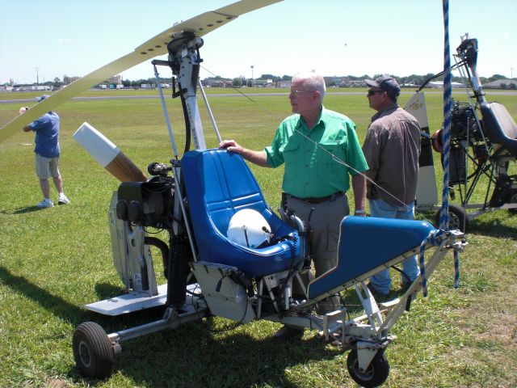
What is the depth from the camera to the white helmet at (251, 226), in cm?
380.1
